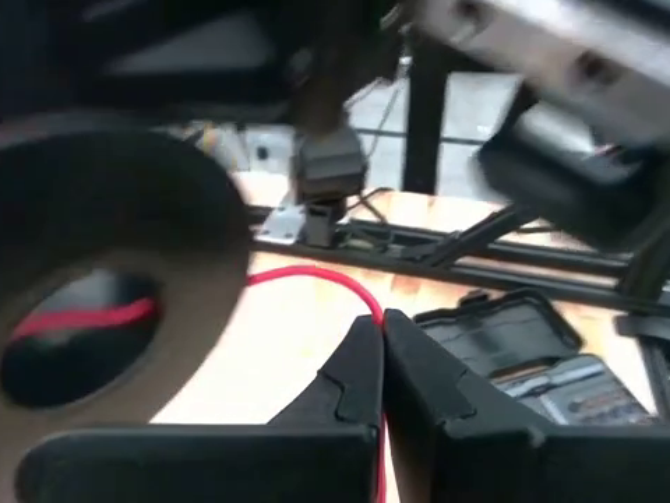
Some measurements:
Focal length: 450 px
Which is nearest the camera out of the point at x=426, y=215 and the point at x=80, y=106?
the point at x=80, y=106
Estimate the camera's range to the point at x=595, y=319. (Unit: cm) Round it. Don't use digits.
fifty centimetres
Find the distance between the point at x=311, y=320 and the point at x=126, y=116. (Unit: cm) Round it. Don't use digits.
forty-six centimetres
Ranking the point at x=339, y=39 and the point at x=445, y=305 by distance from the camera, which comes out farther?
the point at x=445, y=305
Is the gap between the camera and the point at x=126, y=116 smaller than 10 centimetres?
yes
How far is it from the point at x=595, y=319 over to the point at x=445, y=305 in cm? Round it. Don't use digits.
seventeen centimetres
depth from camera for the point at x=311, y=320
(Unit: cm) Round it. Don't use digits.
fifty-one centimetres
Give me the direct distance from the point at x=426, y=215 to the point at x=339, y=39. (Unit: cm) Round it. Don't use digits.
sixty-one centimetres
